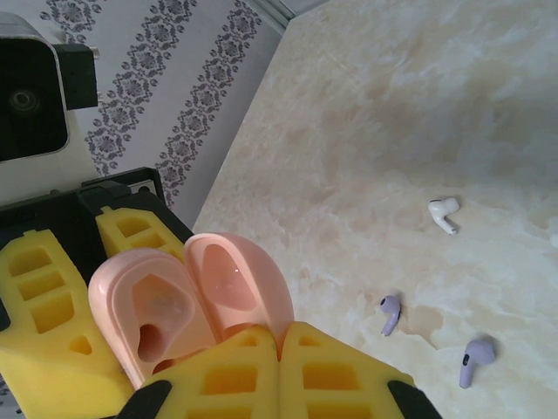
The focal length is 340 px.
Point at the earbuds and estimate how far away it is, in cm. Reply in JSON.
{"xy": [444, 214], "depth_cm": 27.8}
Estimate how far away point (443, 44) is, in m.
0.357
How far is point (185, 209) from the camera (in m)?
0.751
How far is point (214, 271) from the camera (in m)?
0.086
